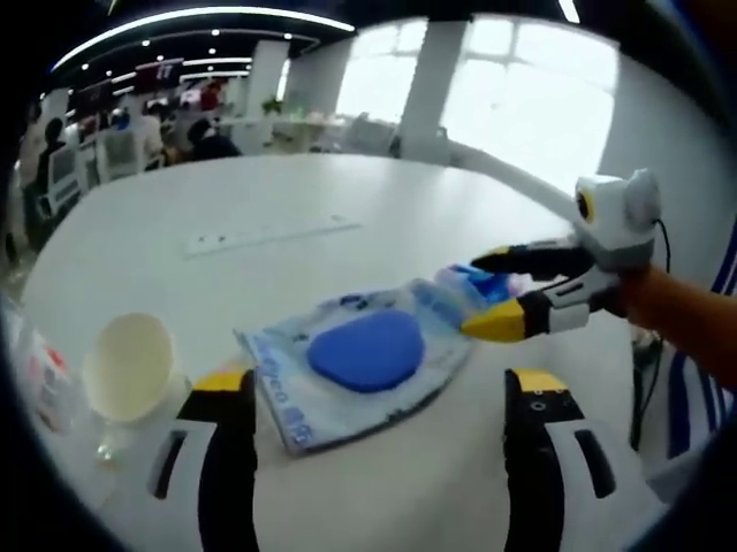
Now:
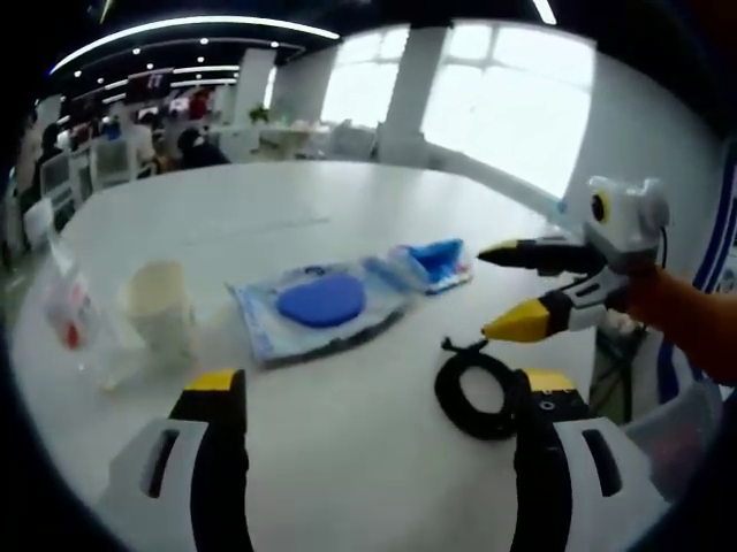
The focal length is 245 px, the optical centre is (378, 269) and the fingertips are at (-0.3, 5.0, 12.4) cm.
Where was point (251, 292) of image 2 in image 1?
[271, 339]
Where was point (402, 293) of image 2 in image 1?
[464, 334]
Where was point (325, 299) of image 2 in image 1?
[374, 349]
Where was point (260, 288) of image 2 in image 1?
[283, 331]
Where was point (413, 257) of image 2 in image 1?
[471, 282]
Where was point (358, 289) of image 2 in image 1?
[415, 332]
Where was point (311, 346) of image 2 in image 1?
[362, 425]
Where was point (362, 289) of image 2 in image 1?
[418, 331]
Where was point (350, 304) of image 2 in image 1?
[407, 356]
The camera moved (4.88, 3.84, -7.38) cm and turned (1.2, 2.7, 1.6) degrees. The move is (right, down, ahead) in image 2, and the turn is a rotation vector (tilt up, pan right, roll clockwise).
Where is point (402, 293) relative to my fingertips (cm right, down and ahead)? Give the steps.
In image 1: (464, 334)
Lens distortion: too large to triangulate
Depth ≈ 30.6 cm
Right of the camera = (x - centre x) × depth / focal length = (402 - 378) × 30.6 / 245 = 3.0 cm
Down from the camera = (y - centre y) × depth / focal length = (293 - 269) × 30.6 / 245 = 3.0 cm
Offset = (right, down, depth) - fingertips = (3.0, 3.0, 30.6) - (-0.3, 5.0, 12.4) = (3.3, -2.0, 18.2) cm
Is that point where the fingertips would close? no
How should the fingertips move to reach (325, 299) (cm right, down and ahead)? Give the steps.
In image 1: (374, 349)
Lens distortion: small
With the camera's turn undone = (374, 349) rotated by (-1.2, -2.7, -1.6) degrees = (365, 355)
Disparity in y = 355 - 299 = 56 px
Pixels from centre = 355 - 269 = 86 px
Depth = (focal length × move down - pixels from centre × move ahead) / disparity = (245 × 3.84 - 86 × (-7.38)) / 56 = (940.8 - (-634.68)) / 56 = 1575.48 / 56 = 28.1 cm
Right of the camera = (x - centre x) × depth / focal length = (325 - 378) × 28.1 / 245 = -6.1 cm
Down from the camera = (y - centre y) × depth / focal length = (299 - 269) × 28.1 / 245 = 3.4 cm
Offset = (right, down, depth) - fingertips = (-6.1, 3.4, 28.1) - (-0.3, 5.0, 12.4) = (-5.8, -1.6, 15.7) cm
Is that point where the fingertips would close? no
